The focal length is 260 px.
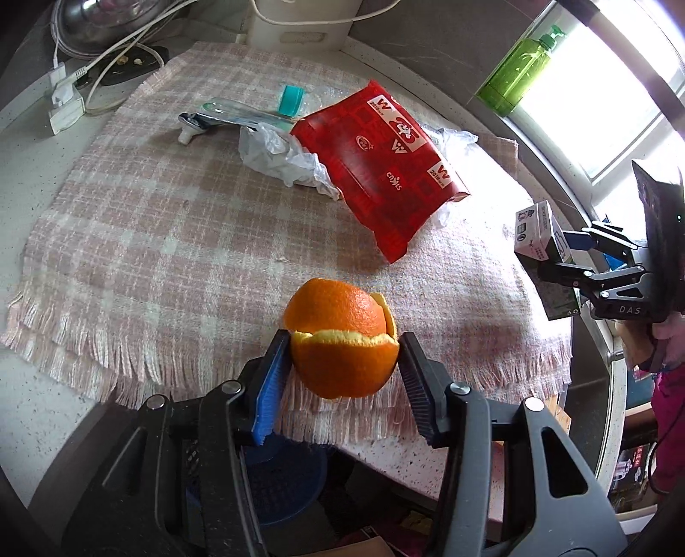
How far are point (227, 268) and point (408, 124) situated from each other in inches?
6.63

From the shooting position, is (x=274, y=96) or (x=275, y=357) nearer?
(x=275, y=357)

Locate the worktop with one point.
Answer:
(38,411)

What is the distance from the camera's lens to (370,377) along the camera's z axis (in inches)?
3.83

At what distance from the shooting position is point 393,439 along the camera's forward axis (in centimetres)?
16.1

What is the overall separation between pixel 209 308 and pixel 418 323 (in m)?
0.14

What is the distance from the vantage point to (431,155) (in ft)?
0.58

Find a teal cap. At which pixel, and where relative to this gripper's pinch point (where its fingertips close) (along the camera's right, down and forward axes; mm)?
(292, 100), offset (-49, -197, 80)

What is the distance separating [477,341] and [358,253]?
4.97 inches

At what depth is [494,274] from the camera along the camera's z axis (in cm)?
24.7

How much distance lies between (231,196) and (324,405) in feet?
0.55

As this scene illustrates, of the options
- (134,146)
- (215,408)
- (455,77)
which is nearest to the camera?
(215,408)

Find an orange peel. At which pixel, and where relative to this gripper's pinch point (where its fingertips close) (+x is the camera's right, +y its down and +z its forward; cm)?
(342, 337), offset (0.0, -1.1, -3.8)

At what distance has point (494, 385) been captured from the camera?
0.19 metres

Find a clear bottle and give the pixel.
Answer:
[239,109]

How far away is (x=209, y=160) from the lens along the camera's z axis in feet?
0.64

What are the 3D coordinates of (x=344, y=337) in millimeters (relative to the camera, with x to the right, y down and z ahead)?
(0, 24, 93)

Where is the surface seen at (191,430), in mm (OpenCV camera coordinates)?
(-44, 46, 56)

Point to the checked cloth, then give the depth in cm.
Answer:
(149,222), 15.3 cm

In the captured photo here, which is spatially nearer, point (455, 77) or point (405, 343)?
point (405, 343)

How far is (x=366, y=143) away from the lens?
175 millimetres

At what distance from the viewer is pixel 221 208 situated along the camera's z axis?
0.595 feet

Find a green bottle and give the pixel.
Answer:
[518,73]
